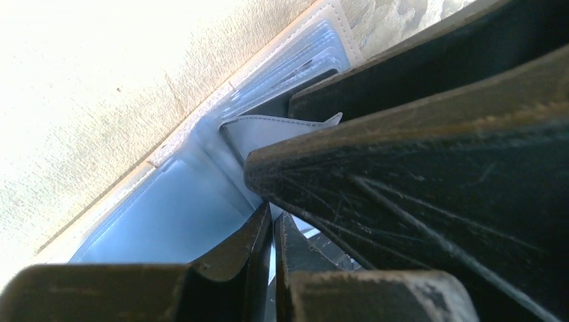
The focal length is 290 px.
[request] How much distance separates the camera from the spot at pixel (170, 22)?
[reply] about 10 centimetres
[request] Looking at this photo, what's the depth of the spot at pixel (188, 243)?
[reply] about 13 centimetres
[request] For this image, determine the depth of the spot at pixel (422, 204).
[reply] about 6 centimetres
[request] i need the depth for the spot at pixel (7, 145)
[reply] about 9 centimetres
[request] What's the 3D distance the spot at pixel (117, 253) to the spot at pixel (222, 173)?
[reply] about 5 centimetres
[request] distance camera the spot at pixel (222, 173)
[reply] about 13 centimetres
